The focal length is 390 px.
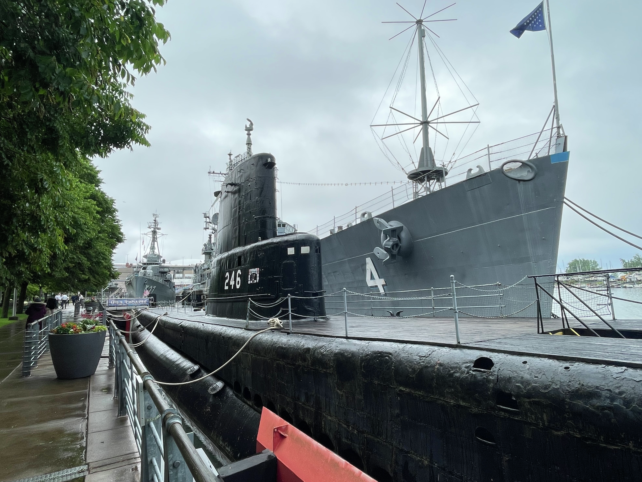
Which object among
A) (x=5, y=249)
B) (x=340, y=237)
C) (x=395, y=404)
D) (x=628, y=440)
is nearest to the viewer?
(x=628, y=440)

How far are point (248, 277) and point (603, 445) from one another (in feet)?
27.5

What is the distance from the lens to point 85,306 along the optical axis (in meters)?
36.1

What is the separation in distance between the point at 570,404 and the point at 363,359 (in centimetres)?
234

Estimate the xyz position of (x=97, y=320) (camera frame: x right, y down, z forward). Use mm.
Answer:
(-4885, 1741, 8549)

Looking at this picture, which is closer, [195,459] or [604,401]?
[195,459]

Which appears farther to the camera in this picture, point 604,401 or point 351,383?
point 351,383

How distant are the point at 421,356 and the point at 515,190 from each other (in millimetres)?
8228

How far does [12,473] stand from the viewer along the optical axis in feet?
12.6

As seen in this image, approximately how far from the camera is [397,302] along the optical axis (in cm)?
1416

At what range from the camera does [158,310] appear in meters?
23.2

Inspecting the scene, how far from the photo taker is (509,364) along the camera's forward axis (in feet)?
11.4

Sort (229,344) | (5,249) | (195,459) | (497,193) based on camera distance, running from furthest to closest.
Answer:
1. (497,193)
2. (229,344)
3. (5,249)
4. (195,459)

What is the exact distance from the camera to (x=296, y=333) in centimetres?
684

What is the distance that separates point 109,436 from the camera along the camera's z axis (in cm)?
471

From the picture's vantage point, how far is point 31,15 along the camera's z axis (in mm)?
3612

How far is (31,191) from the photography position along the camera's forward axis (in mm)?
5743

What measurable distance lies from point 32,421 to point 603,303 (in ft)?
31.4

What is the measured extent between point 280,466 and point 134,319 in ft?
59.2

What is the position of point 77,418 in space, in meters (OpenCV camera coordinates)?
(-3.34, 2.43, 5.35)

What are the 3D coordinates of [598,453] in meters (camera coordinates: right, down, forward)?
(1.89, 1.45, 2.68)

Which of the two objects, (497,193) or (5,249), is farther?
(497,193)

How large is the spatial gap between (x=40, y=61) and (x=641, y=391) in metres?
5.37
